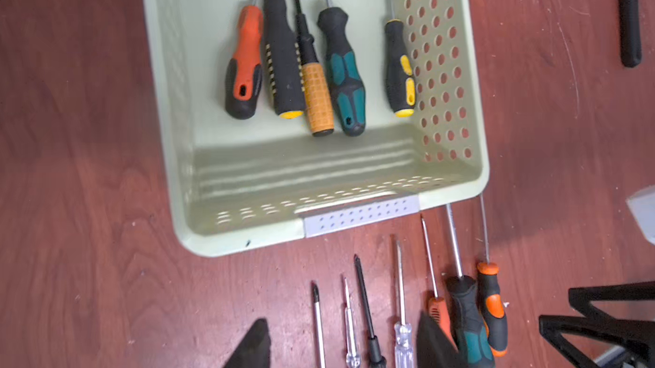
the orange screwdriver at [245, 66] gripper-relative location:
left 3.0 inches, up 1.1 inches and forward 6.8 inches
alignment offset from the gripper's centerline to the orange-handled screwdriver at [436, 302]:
right 3.2 inches and down 6.5 inches
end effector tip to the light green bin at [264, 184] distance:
6.9 inches
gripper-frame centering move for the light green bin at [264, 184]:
left 2.7 inches and down 2.2 inches
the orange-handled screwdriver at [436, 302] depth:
11.4 inches
